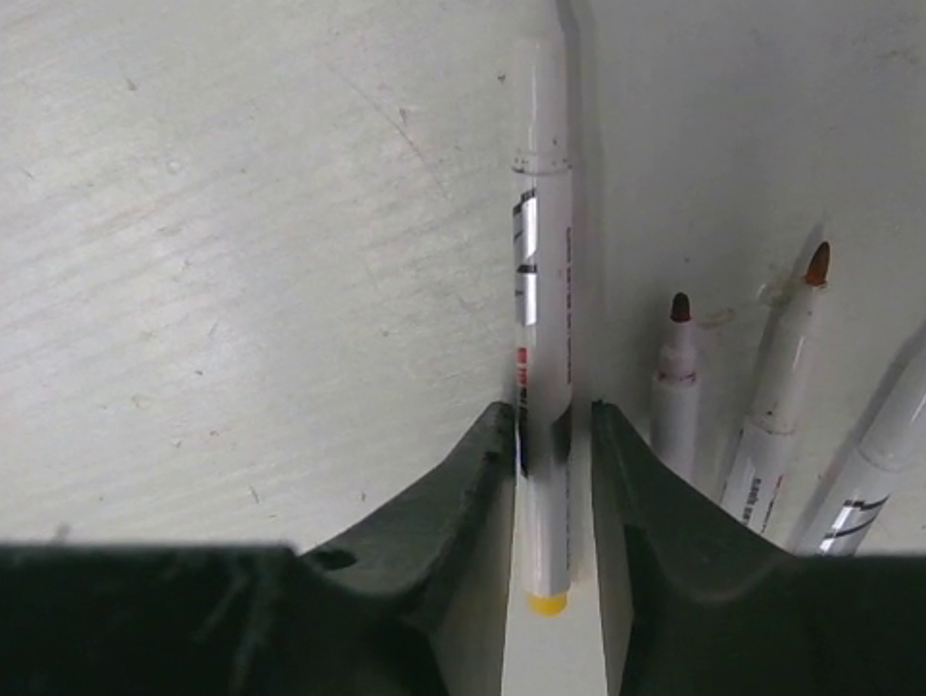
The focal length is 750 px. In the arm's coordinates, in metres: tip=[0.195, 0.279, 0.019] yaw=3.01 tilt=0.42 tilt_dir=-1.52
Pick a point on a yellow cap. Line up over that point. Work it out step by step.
Yellow cap: at (544, 604)
Spot straight below the gripper: (554, 418)
Gap right in the image ~ -0.002 m
Gap up in the image ~ -0.045 m
Image right, in the arm's axes = (cos(yaw), sin(yaw)) = (cos(3.01), sin(3.01)) = (-0.991, 0.131)
Image up, in the arm's axes = (-sin(yaw), cos(yaw)) = (-0.131, -0.991)
Move = gap right * image right + gap up * image up = -0.002 * (-0.991, 0.131) + (-0.045) * (-0.131, -0.991) = (0.008, 0.044) m
Goal = tip + move = (0.195, 0.279) + (0.008, 0.044) = (0.203, 0.323) m
Distance to move = sqrt(0.008**2 + 0.044**2) = 0.045 m
Lined up to begin with (within 0.02 m)? 0.045 >= 0.02, so no
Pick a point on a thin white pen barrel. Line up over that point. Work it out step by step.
Thin white pen barrel: at (540, 60)
Spot straight below the gripper: (554, 418)
Gap right in the image ~ -0.003 m
Gap up in the image ~ 0.067 m
Image right, in the arm's axes = (cos(yaw), sin(yaw)) = (cos(3.01), sin(3.01)) = (-0.991, 0.131)
Image up, in the arm's axes = (-sin(yaw), cos(yaw)) = (-0.131, -0.991)
Move = gap right * image right + gap up * image up = -0.003 * (-0.991, 0.131) + 0.067 * (-0.131, -0.991) = (-0.006, -0.067) m
Goal = tip + move = (0.195, 0.279) + (-0.006, -0.067) = (0.189, 0.212) m
Distance to move = sqrt((-0.006)**2 + (-0.067)**2) = 0.067 m
Lined up to begin with (within 0.02 m)? 0.067 >= 0.02, so no
